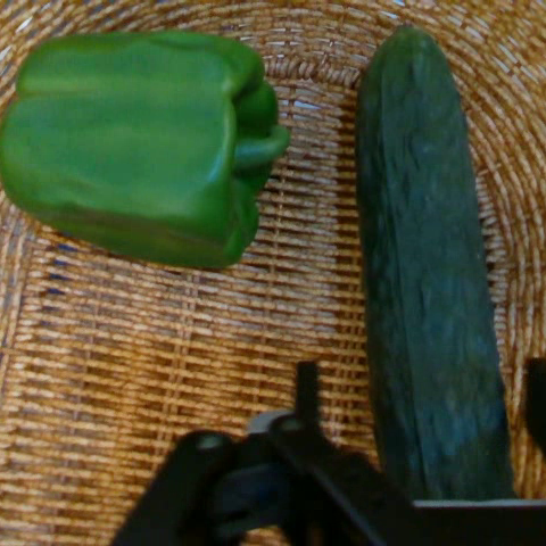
Determine whether the green bell pepper is narrower than 200mm.
A) Yes B) No
A) Yes
So how far away from us is the basket in this picture?
A) 409mm B) 152mm C) 249mm
C) 249mm
